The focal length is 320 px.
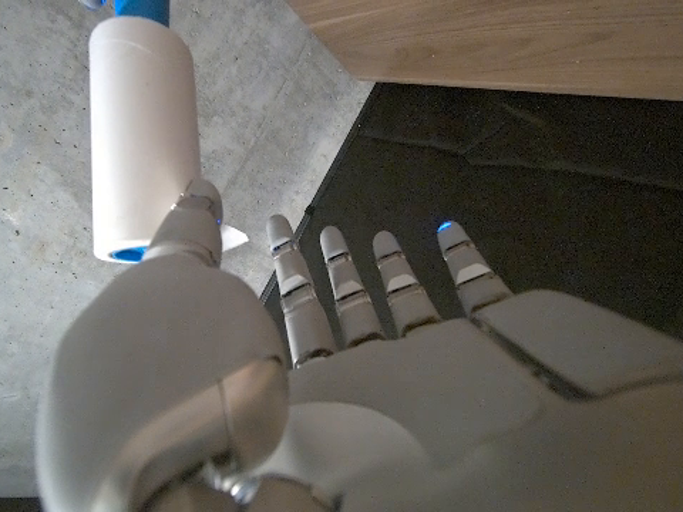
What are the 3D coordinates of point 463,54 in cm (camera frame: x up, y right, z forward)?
(26.7, 17.1, 49.5)

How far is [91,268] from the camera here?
0.68 meters

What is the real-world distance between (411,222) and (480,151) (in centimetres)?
13.4

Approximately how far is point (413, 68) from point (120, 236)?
605 millimetres

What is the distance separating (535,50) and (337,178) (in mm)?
427

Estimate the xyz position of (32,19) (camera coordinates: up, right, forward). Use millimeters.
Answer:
(374, -531, 497)

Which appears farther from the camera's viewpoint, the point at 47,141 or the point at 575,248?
the point at 47,141

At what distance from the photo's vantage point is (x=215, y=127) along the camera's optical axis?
690mm

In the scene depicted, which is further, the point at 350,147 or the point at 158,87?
the point at 350,147

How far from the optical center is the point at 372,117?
2.492ft

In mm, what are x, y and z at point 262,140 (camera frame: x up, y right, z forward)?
(254, -192, 747)

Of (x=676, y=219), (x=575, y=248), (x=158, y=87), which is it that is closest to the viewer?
(x=158, y=87)

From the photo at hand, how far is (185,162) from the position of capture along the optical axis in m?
0.14

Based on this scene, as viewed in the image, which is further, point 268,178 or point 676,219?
point 268,178

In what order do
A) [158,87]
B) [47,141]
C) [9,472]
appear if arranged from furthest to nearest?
1. [9,472]
2. [47,141]
3. [158,87]

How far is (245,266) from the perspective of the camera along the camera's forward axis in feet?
2.77

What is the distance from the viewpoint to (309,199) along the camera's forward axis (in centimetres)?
85.7

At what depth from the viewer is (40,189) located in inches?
22.95

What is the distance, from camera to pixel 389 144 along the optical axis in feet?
2.21

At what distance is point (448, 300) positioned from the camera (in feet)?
1.43

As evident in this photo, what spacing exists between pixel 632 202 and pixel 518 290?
0.405 ft

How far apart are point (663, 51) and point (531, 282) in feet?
0.71

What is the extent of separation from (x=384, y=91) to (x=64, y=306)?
0.89 metres
